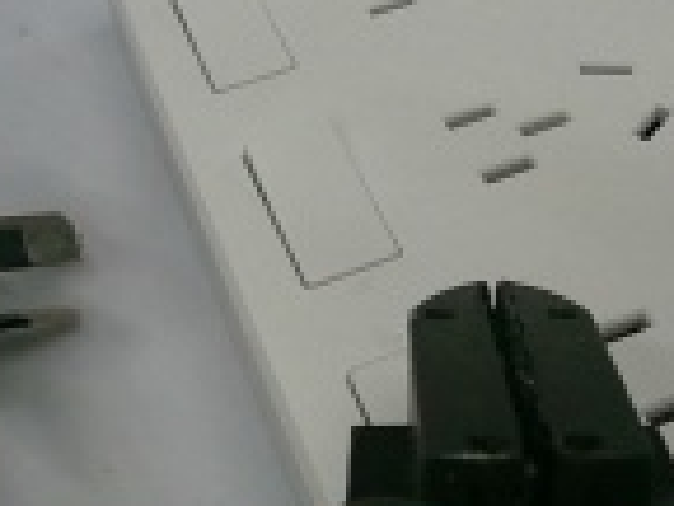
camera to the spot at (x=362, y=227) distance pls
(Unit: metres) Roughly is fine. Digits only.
0.14
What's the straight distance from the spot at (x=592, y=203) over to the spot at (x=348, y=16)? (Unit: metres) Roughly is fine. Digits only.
0.06
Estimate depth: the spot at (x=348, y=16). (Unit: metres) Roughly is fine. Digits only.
0.17
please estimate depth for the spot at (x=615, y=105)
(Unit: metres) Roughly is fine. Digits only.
0.15
